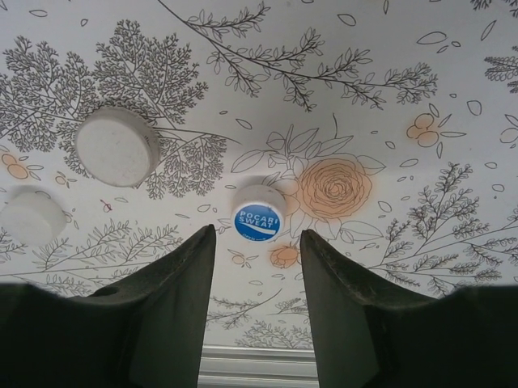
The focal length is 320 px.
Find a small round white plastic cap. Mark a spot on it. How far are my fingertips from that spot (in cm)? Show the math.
Where the fingertips would meet: at (256, 233), depth ~ 14.9 cm
Small round white plastic cap: at (33, 218), depth ~ 19.3 cm
Ahead = object depth - fingertip depth = 19.3 - 14.9 = 4.4 cm
Right of the fingertips ~ -13.7 cm
Down from the fingertips ~ -0.3 cm
Total distance = sqrt(ahead**2 + right**2 + down**2) = sqrt(4.4**2 + (-13.7)**2 + (-0.3)**2) = 14.4 cm
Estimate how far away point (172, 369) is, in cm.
7.8
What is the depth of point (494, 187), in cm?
16.4
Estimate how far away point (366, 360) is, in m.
0.061
